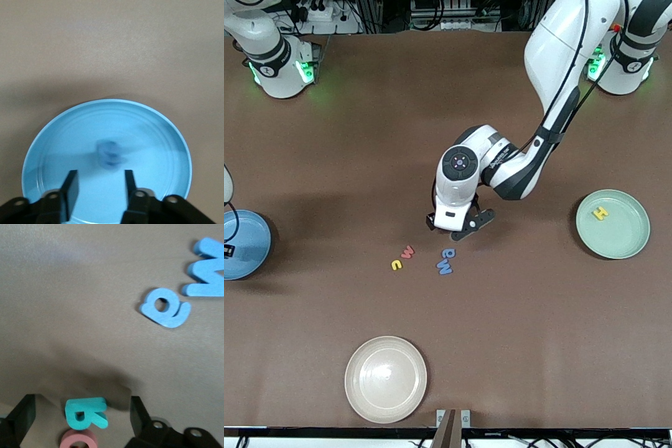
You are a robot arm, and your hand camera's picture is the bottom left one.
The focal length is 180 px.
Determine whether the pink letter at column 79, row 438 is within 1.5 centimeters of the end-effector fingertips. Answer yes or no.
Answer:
No.
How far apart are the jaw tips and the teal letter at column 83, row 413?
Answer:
Looks like 0.013 meters.
